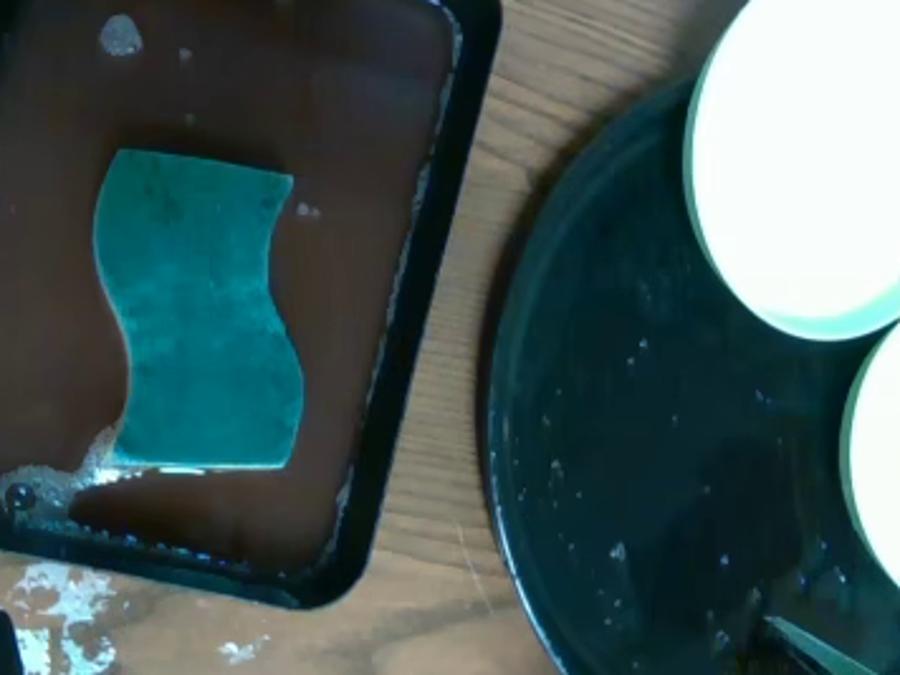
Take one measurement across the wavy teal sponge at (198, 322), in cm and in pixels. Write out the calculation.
True size ≈ 12.0 cm
Edges: (190, 157), (206, 467)
Apparent size = √((206 − 190)² + (467 − 157)²) = 310 px
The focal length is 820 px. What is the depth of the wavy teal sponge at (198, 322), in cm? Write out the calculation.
Depth = focal length × true size / apparent size = 820 × 12.0 / 310 = 31.7 cm
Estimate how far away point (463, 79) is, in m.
0.360
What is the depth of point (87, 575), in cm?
31.7
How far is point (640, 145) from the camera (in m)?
0.395
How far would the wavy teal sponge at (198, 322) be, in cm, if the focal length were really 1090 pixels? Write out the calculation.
Depth = focal length × true size / apparent size = 1090 × 12.0 / 310 = 42.2 cm
